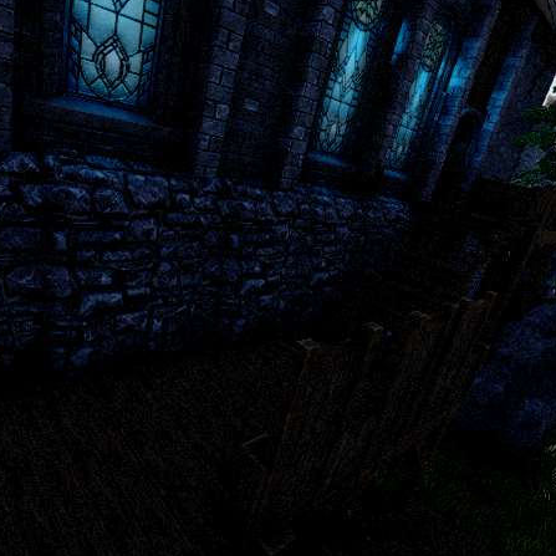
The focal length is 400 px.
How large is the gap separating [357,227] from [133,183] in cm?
578

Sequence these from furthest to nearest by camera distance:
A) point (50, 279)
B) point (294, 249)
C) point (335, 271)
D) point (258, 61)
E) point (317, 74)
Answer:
point (335, 271), point (294, 249), point (317, 74), point (258, 61), point (50, 279)

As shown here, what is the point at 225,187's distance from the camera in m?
6.94

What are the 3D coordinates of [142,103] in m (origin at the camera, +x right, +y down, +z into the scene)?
(-2.00, -2.56, 5.63)

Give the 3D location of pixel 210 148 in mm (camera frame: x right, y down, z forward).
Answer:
(-1076, -2043, 6169)

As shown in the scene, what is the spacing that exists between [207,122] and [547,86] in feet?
53.9

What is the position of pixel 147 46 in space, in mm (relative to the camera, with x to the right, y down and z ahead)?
(-1840, -3244, 5374)

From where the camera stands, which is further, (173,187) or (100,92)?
(173,187)

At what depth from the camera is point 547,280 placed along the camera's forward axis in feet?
62.6

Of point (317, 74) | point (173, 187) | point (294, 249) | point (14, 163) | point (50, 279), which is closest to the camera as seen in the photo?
point (14, 163)

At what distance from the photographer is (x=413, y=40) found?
8776 millimetres

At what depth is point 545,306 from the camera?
13042 millimetres

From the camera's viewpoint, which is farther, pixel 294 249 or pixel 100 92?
pixel 294 249

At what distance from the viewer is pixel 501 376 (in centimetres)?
1375

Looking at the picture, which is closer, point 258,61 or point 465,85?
point 258,61

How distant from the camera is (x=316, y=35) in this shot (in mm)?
6839

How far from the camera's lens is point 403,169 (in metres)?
11.5

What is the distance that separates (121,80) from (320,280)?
565cm

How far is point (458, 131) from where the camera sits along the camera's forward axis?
13.6m

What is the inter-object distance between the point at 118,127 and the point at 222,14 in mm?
2163

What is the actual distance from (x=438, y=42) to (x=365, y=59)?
2.98m

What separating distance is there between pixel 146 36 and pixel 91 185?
224cm

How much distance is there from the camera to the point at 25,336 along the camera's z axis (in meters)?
4.94
